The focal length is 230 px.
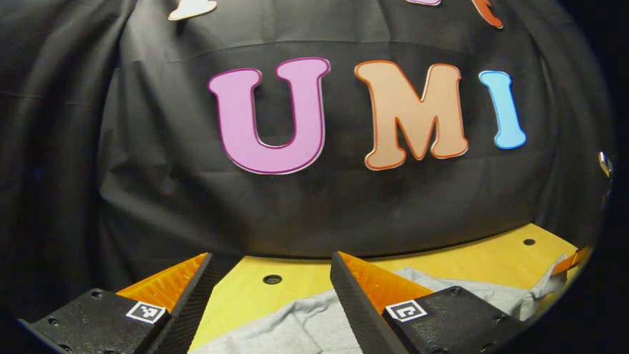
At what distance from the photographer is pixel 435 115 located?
0.546m

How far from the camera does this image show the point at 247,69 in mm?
521

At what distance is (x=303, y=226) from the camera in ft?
1.991

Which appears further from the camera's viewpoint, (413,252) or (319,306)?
(413,252)

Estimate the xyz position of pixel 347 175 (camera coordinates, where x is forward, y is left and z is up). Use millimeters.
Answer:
(575, -83, 4)

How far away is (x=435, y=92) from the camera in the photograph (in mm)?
537

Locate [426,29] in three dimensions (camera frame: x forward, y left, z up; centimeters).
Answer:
(51.0, -38.1, 49.2)

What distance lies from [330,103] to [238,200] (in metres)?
0.370

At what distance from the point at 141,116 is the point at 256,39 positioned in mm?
423

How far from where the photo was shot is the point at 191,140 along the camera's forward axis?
541mm

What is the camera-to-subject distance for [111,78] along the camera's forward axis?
44.5 cm

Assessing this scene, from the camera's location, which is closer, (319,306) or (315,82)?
(319,306)

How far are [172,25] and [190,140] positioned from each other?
1.512 feet

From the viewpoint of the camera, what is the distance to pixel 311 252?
24.90 inches

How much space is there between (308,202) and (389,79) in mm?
421

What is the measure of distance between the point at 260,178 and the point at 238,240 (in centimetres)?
23.1

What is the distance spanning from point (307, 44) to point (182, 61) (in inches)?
14.51

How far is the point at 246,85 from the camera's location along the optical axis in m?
0.526

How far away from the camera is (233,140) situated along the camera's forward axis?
549 millimetres

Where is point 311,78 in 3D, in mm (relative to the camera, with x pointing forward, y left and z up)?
(506, -1, 267)

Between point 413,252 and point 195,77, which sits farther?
point 413,252
